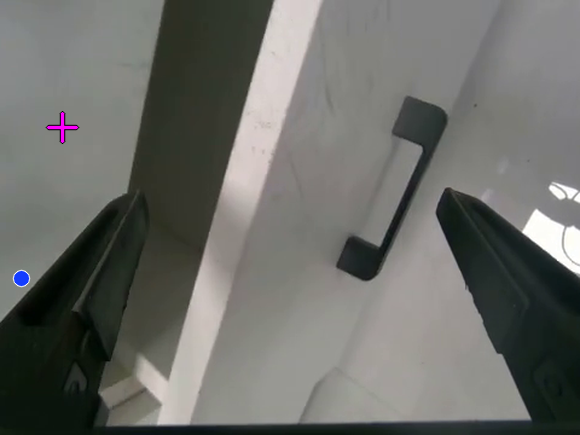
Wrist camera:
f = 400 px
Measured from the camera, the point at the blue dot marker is 14.4 cm away.
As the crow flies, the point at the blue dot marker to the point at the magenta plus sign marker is 6.0 cm.
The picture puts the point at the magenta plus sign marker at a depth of 13.3 cm.
